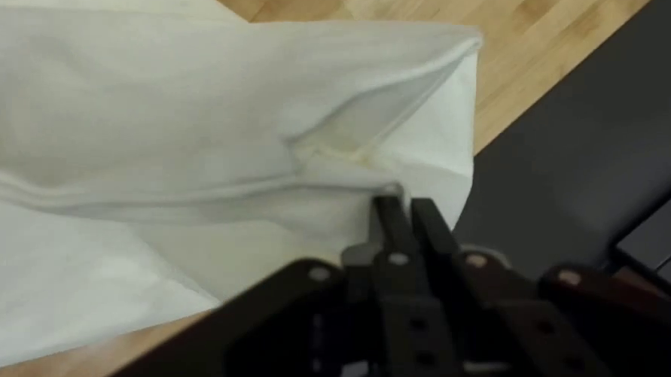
Between point x=104, y=369 and point x=562, y=161, what's closest to the camera?
Answer: Point x=104, y=369 is in front.
Camera-wise, point x=659, y=102 or point x=495, y=263, which is closer?
Answer: Point x=495, y=263 is nearer.
Point x=654, y=195 and point x=590, y=128: which one is nearer to the camera?
Answer: It looks like point x=590, y=128 is nearer.
Point x=561, y=111 is how far from the camera?
Answer: About 1.92m.
